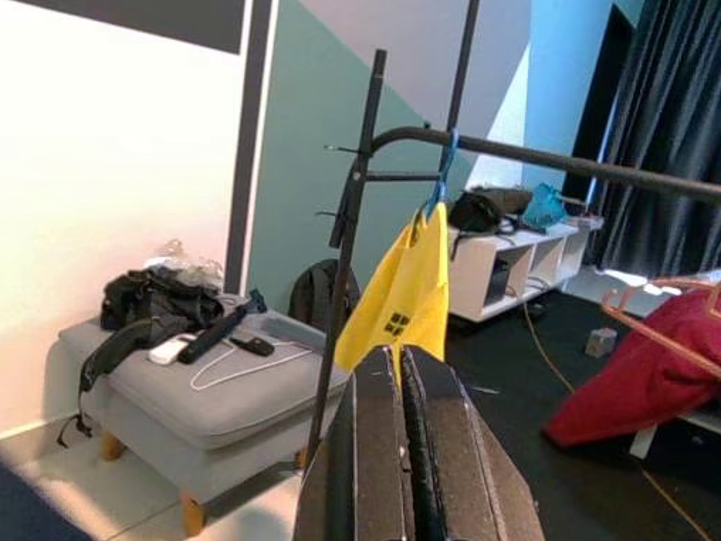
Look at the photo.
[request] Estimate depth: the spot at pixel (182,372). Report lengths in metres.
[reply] 1.105
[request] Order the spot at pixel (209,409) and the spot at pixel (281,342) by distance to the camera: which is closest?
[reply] spot at pixel (209,409)
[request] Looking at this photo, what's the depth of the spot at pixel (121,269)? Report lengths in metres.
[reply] 1.328
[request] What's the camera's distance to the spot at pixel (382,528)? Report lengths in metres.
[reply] 0.067
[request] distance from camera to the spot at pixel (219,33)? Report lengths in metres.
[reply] 1.328
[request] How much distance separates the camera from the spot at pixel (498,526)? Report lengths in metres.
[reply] 0.068
